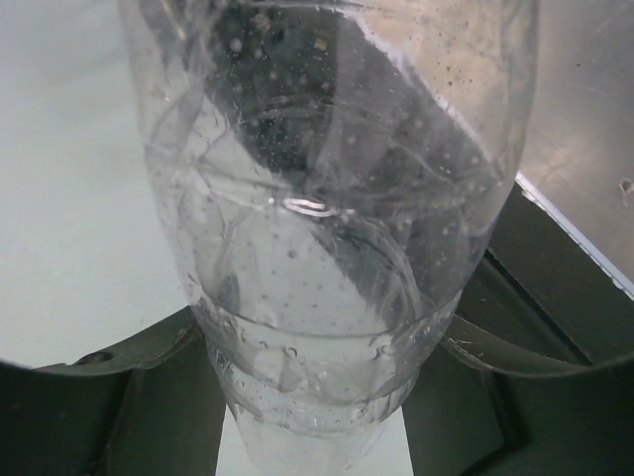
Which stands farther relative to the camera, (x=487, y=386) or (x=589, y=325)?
(x=589, y=325)

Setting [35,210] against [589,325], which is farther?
[35,210]

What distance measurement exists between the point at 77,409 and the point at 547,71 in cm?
40.8

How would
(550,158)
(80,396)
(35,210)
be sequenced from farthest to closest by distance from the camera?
(550,158)
(35,210)
(80,396)

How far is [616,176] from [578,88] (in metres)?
0.09

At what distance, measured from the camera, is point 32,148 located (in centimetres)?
30.8

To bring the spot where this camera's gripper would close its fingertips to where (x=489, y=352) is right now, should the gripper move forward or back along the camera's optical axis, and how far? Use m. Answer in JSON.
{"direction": "back", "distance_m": 0.071}

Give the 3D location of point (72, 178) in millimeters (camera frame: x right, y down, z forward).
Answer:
(-196, -43, 301)

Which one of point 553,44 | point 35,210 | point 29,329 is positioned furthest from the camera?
point 553,44

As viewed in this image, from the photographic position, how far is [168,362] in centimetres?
7.9

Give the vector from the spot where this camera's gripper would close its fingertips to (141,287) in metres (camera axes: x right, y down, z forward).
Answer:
(-0.129, 0.021, 0.128)

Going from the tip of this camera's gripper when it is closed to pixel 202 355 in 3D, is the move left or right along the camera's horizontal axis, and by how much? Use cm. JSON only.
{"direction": "left", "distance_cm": 3.0}

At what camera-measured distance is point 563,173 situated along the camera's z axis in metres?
0.31

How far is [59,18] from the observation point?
347mm

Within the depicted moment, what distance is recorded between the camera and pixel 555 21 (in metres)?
0.36

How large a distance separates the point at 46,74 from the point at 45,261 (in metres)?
0.17

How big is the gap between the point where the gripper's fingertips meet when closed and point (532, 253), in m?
0.21

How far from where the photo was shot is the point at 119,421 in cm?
6.0

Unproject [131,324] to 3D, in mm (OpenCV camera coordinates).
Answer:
(-134, 64, 269)

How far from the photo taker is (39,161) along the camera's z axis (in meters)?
0.30

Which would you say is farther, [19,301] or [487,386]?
[19,301]

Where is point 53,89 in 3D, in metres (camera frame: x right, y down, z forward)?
(-0.228, -0.122, 0.325)

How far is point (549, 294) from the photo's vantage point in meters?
0.28

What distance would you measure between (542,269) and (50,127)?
1.329 feet

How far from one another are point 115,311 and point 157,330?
210 mm

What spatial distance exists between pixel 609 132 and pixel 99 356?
394 mm

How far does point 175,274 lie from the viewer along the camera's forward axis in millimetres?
282
